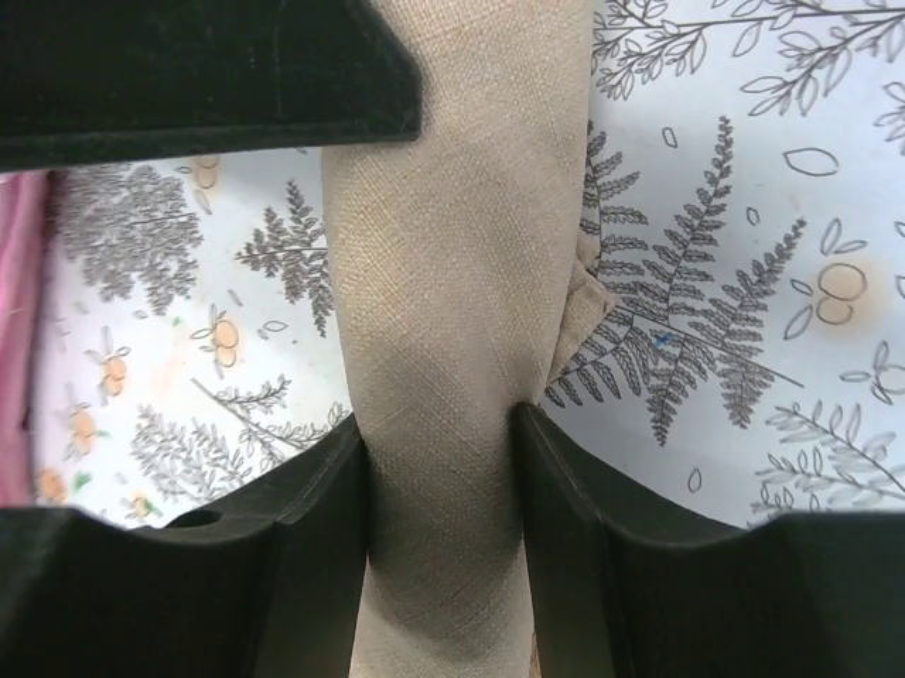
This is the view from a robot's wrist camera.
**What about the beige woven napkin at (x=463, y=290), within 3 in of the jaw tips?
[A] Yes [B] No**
[A] Yes

